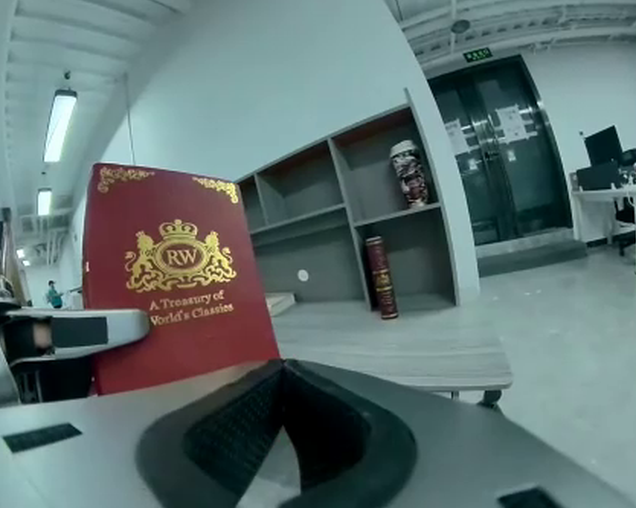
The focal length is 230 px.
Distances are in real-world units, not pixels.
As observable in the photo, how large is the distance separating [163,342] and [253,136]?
95.6 cm

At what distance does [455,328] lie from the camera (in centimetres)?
46.9

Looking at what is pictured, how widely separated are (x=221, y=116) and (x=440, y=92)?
10.414ft

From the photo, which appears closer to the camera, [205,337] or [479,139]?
[205,337]

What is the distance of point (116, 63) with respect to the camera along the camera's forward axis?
3.666ft

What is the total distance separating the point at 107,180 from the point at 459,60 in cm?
365.3

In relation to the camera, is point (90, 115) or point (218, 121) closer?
point (218, 121)

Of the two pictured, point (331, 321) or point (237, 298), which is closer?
point (237, 298)

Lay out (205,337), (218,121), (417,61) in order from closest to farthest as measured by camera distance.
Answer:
(205,337) → (417,61) → (218,121)

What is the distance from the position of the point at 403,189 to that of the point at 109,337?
0.70m

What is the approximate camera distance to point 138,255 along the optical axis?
0.16 metres

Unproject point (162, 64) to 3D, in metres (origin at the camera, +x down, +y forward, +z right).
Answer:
(-1.300, 1.074, -1.027)

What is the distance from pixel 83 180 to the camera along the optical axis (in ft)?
6.99

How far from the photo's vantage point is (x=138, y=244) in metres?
0.16

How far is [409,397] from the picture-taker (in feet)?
0.25

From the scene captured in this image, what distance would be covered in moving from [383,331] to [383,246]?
0.21 m

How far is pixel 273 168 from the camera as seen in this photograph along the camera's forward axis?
0.79 metres

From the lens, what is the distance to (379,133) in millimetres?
685

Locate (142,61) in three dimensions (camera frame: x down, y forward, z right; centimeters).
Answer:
(-152.8, 116.4, -134.1)

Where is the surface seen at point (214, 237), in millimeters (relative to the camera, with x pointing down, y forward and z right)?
(-17, 221, -106)

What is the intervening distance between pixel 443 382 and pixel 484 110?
3.62m

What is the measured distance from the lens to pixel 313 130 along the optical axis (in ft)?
2.59

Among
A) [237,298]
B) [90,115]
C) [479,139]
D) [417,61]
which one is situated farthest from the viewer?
[479,139]
